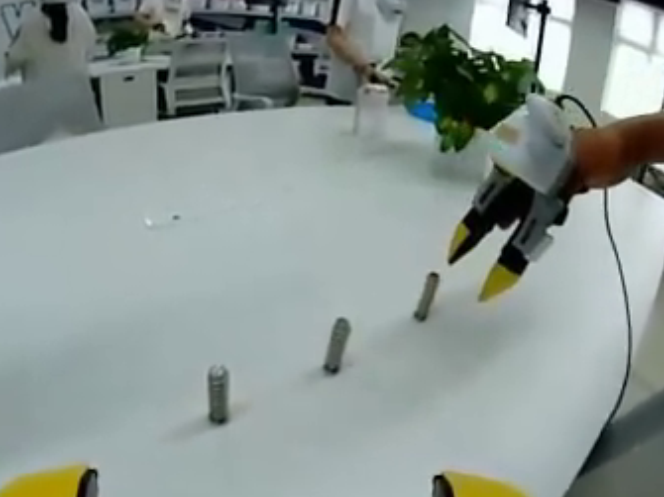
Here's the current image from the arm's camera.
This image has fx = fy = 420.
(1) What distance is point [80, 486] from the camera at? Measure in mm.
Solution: 76 mm.
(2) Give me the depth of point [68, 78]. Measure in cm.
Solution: 111.5 cm.
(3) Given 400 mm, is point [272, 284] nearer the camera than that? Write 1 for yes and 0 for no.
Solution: 0
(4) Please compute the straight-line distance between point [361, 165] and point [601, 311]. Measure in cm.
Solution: 57.0 cm.
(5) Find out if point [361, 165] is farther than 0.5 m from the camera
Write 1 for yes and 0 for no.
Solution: 1
